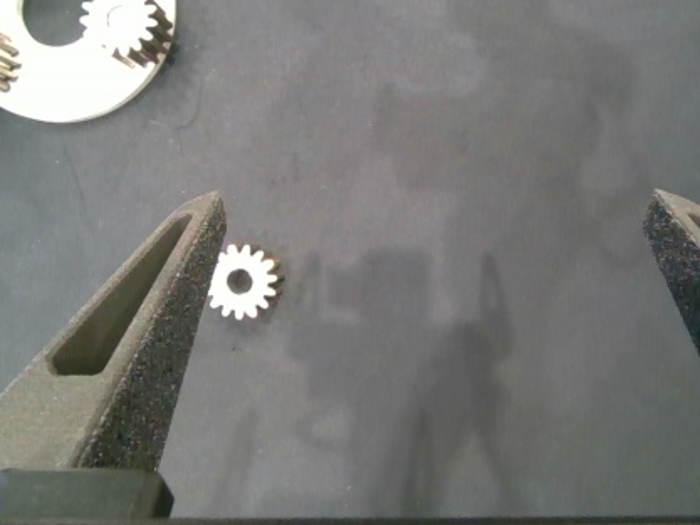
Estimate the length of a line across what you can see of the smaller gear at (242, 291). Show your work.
True span ≈ 3.8 cm
Endpoints: (236, 319), (253, 252)
Span in pixels = √((253 - 236)² + (319 - 252)²) = 69 px
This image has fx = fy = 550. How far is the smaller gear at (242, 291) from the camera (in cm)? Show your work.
Distance from the camera = focal length × true span / span in pixels = 550 × 3.8 / 69 = 30.3 cm
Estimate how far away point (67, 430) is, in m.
0.07
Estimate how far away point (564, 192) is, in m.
0.33
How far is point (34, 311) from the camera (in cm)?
32.6
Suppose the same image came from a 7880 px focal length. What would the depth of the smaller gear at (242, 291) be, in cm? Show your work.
Distance from the camera = focal length × true span / span in pixels = 7880 × 3.8 / 69 = 434.0 cm
